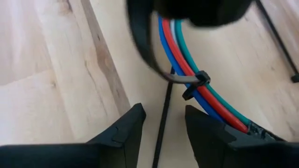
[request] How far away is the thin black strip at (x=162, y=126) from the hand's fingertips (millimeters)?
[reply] I estimate 10 mm.
